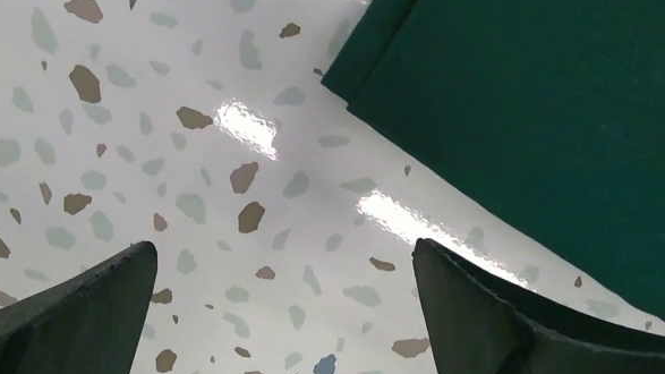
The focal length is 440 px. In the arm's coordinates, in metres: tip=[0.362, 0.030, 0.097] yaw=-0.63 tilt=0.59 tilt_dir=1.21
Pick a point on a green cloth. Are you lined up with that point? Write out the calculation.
Green cloth: pixel (502, 57)
Where the gripper would land: (320, 178)
Error right in the picture ≈ 0.080 m
Error up in the picture ≈ 0.061 m
Picture right, in the arm's axes = (cos(yaw), sin(yaw)) = (cos(-0.63), sin(-0.63)) = (0.808, -0.589)
Picture up, in the arm's axes = (-sin(yaw), cos(yaw)) = (0.589, 0.808)
Move = error right * picture right + error up * picture up = 0.080 * (0.808, -0.589) + 0.061 * (0.589, 0.808) = (0.101, 0.002) m
Goal = tip + move = (0.362, 0.030) + (0.101, 0.002) = (0.463, 0.032) m
Length of the move = sqrt(0.101^2 + 0.002^2) = 0.101 m
Lined up (within 0.02 m)? 0.101 >= 0.02, so no
